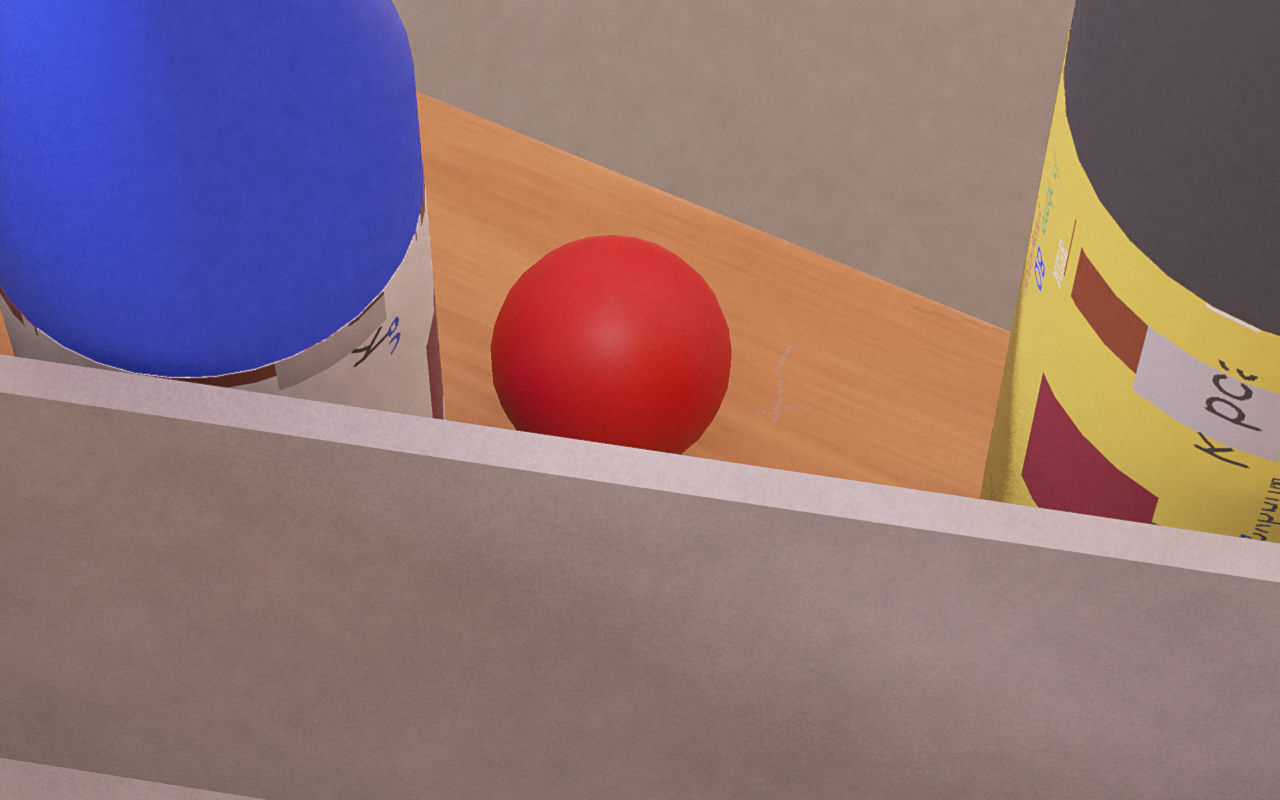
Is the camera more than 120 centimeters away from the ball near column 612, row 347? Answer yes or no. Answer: No.
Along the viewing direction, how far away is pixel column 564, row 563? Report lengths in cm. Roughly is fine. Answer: 43 centimeters.
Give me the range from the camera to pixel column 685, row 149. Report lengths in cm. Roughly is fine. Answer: 107 centimeters.
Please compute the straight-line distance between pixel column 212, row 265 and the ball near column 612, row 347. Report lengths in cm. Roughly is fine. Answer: 12 centimeters.
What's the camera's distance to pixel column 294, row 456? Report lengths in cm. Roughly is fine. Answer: 42 centimeters.
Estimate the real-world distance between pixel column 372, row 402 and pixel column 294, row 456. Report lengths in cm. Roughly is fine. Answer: 3 centimeters.
